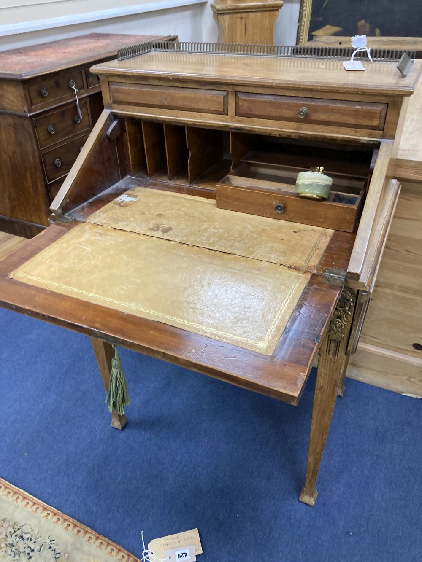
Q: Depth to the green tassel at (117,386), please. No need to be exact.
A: 178 centimetres
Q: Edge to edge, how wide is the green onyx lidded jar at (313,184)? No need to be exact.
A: 9 centimetres
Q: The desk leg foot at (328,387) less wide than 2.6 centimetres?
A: No
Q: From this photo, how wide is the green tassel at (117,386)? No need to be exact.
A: 5 centimetres
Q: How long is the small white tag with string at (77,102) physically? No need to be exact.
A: 14 centimetres
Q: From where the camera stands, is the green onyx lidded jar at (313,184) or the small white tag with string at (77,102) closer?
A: The green onyx lidded jar
